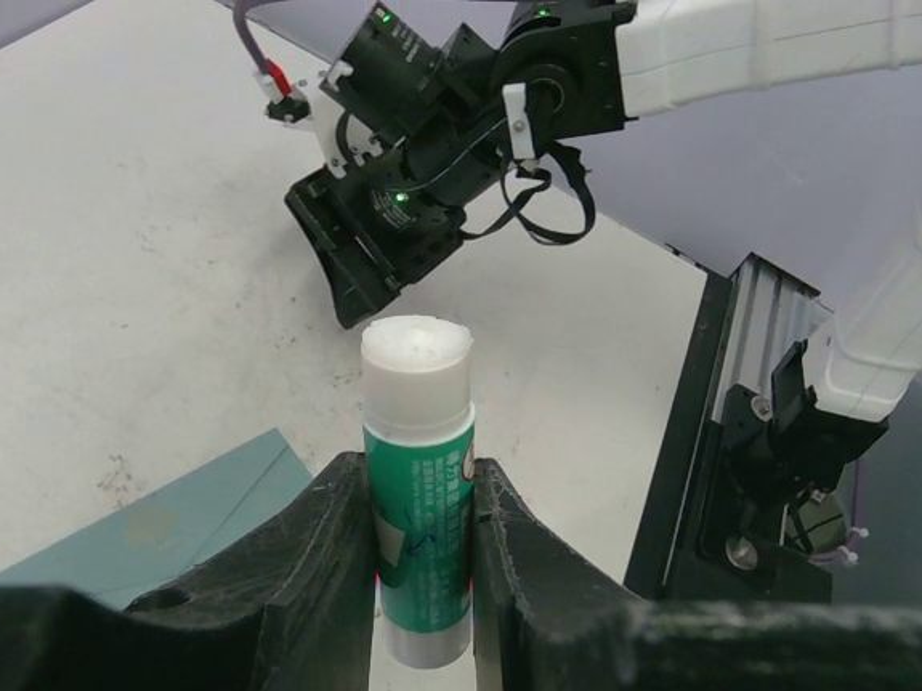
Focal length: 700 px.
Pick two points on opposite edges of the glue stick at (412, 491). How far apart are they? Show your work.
Real size ≈ 1.7 cm
Edge pixels: (371, 493), (470, 490)
Size in pixels = √((470 - 371)² + (493 - 490)²) = 99 px
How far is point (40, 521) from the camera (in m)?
0.429
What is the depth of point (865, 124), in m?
0.648
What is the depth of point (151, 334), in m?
0.520
